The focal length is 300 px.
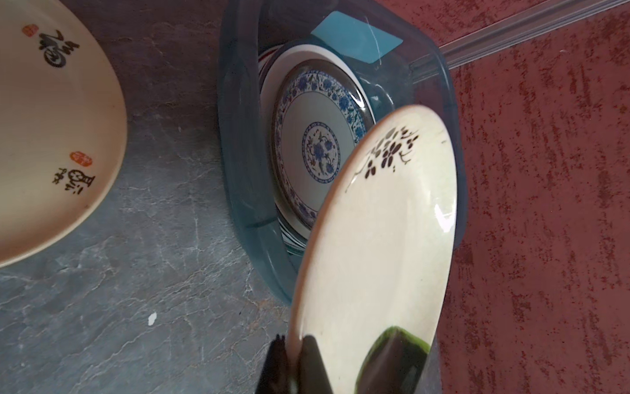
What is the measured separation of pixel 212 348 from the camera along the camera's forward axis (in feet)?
0.754

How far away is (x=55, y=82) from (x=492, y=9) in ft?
1.795

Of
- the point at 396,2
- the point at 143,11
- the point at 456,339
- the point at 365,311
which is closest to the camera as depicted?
the point at 365,311

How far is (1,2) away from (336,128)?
248 mm

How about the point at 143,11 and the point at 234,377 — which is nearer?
the point at 143,11

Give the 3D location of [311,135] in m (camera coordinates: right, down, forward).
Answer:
(-0.004, -0.053, 0.271)

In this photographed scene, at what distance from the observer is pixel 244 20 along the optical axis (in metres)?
0.173

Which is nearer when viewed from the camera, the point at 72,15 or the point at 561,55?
the point at 72,15

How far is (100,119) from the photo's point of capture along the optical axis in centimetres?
17.5

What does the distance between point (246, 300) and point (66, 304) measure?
126mm

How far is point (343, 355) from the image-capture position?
135mm

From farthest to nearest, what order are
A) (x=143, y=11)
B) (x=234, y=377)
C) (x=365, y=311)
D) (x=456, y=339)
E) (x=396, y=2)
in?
(x=456, y=339) → (x=396, y=2) → (x=234, y=377) → (x=143, y=11) → (x=365, y=311)

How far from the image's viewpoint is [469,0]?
1.401 ft

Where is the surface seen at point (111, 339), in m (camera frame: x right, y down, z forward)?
(-0.129, 0.084, 0.182)

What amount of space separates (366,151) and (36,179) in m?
0.183

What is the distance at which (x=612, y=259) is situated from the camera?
44.5 centimetres

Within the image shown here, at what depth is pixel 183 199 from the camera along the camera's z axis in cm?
22.2

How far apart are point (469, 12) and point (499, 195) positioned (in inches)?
10.94

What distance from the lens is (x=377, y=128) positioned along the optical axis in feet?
0.352

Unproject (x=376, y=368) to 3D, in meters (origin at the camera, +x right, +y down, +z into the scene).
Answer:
(0.031, 0.083, 0.162)

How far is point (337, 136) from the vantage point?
29.9 cm

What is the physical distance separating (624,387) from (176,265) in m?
0.595

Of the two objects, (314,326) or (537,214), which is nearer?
(314,326)
